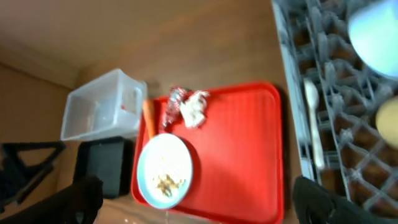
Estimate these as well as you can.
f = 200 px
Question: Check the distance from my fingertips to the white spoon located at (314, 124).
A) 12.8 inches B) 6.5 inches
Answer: A

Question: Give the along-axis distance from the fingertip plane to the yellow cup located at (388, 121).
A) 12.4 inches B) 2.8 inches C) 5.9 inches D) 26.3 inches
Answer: C

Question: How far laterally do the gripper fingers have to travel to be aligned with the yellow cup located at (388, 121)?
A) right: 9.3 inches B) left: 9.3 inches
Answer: A

